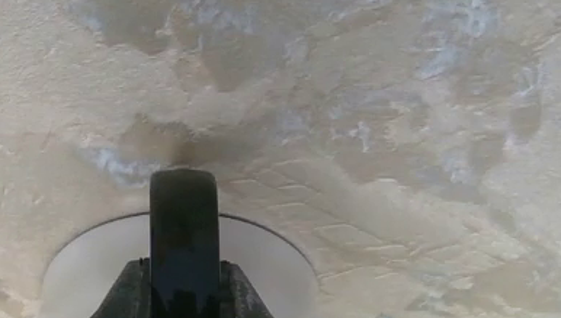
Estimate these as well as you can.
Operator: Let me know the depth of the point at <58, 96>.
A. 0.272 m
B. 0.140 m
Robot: B
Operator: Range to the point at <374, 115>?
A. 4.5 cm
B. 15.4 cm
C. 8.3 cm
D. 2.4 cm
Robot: B
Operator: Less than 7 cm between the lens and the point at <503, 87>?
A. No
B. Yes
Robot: A
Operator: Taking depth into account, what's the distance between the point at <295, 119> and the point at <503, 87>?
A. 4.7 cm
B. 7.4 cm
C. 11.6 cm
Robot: A
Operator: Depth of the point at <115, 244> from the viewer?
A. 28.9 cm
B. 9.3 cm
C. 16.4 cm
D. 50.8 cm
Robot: C
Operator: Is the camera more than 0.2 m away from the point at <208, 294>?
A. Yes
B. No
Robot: B
